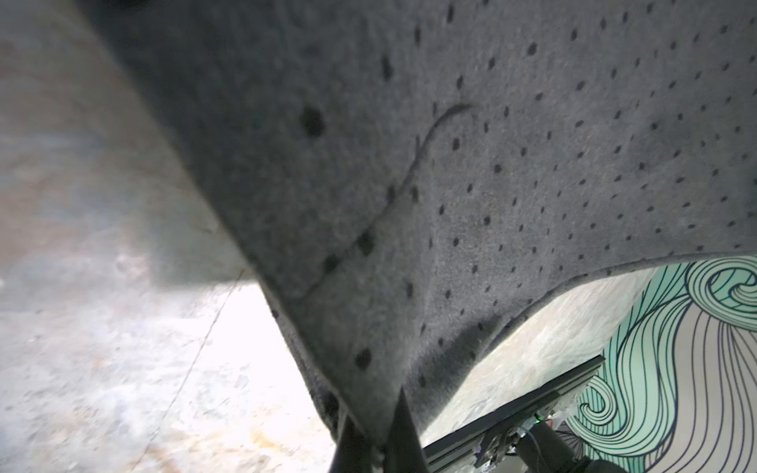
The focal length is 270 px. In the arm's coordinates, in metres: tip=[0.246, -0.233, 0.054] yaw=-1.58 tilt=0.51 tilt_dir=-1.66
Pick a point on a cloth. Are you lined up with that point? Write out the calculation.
Cloth: at (440, 160)
Spot straight below the gripper: (334, 315)
Error right in the picture ≈ 0.047 m
Error up in the picture ≈ 0.064 m
Picture right, in the arm's axes = (cos(yaw), sin(yaw)) = (cos(-1.58), sin(-1.58)) = (-0.009, -1.000)
Picture up, in the arm's axes = (-sin(yaw), cos(yaw)) = (1.000, -0.009)
Move = error right · picture right + error up · picture up = 0.047 · (-0.009, -1.000) + 0.064 · (1.000, -0.009) = (0.064, -0.048) m
Target = tip + move = (0.246, -0.233) + (0.064, -0.048) = (0.310, -0.281) m
Distance to move = √(0.064² + (-0.048)²) = 0.080 m
Lined up (within 0.02 m)? 0.080 ≥ 0.02, so no
